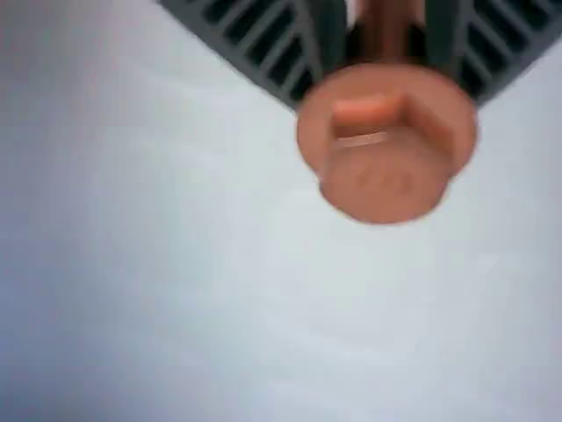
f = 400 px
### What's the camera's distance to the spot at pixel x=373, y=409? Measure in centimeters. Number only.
26.0

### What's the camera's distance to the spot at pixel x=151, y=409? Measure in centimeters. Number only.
24.6

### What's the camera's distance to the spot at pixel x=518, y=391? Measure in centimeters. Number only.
27.1

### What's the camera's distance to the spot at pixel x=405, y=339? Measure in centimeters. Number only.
27.4

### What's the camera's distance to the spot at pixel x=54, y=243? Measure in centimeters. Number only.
26.8

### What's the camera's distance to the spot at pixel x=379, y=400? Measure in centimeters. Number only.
26.1

